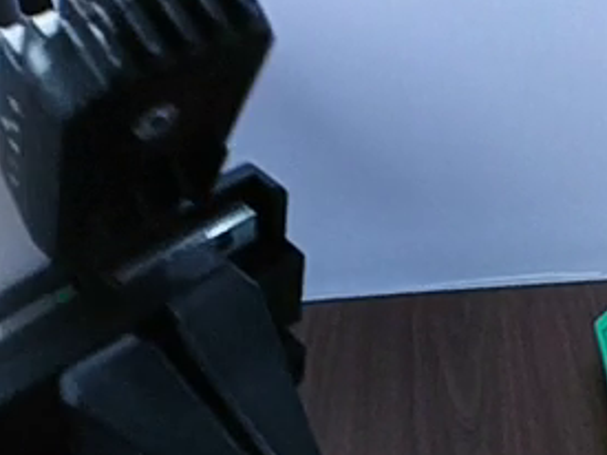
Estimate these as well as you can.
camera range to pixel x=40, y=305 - 15 centimetres
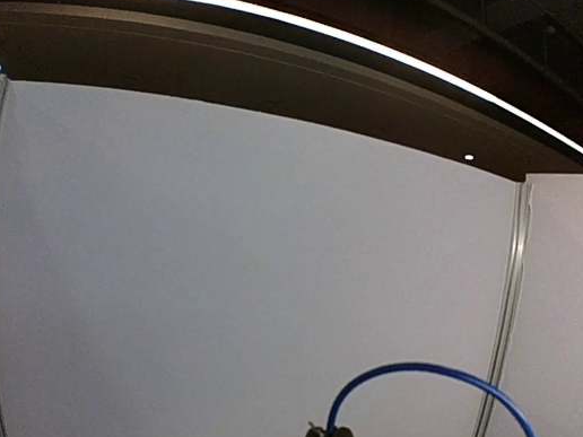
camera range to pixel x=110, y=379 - 58 centimetres
